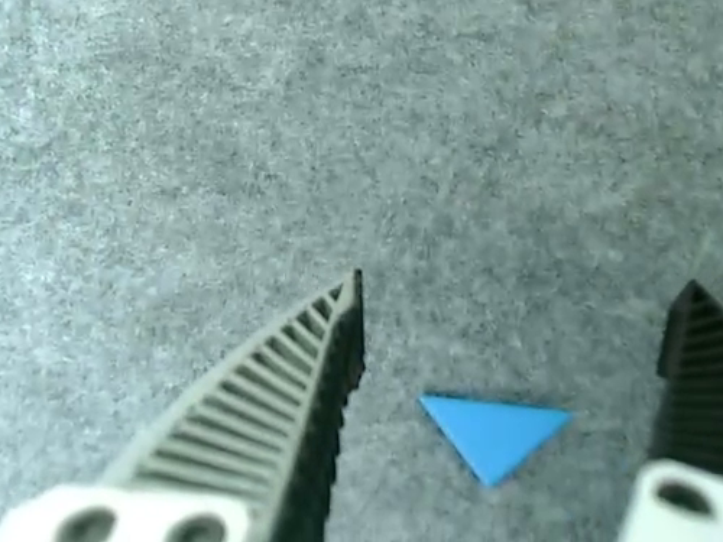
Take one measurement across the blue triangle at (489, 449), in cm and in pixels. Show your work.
Actual size ~ 2.1 cm
Endpoints: (486, 485), (495, 403)
Size in the image = sqrt((495 - 486)**2 + (485 - 403)**2) = 82 px
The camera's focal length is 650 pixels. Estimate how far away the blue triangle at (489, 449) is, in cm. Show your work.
Depth = focal length * actual size / size in the image = 650 * 2.1 / 82 = 16.6 cm
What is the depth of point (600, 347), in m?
0.193
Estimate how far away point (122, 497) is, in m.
0.073
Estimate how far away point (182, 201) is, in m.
0.186
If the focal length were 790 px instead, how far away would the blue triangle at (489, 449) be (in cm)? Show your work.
Depth = focal length * actual size / size in the image = 790 * 2.1 / 82 = 20.2 cm
